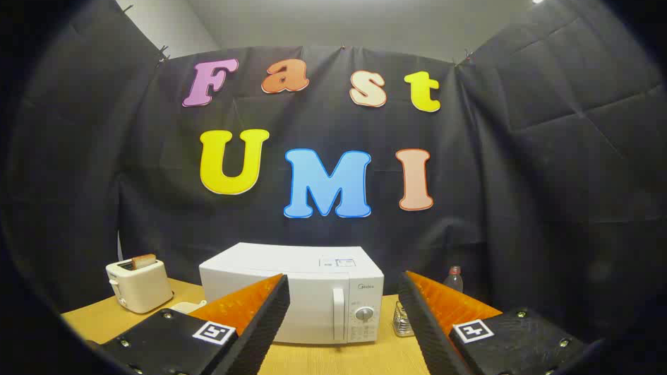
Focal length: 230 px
(1) How far does the camera sit from pixel [423, 257]? Reply in plain English.
Solution: 854 mm.
(2) Find the distance between pixel [301, 347] and the camera. Reply in plain English.
Solution: Pixel [301, 347] sits about 410 mm away.
(3) Say the depth of pixel [387, 329]. Reply in plain English.
Solution: 491 mm, roughly.
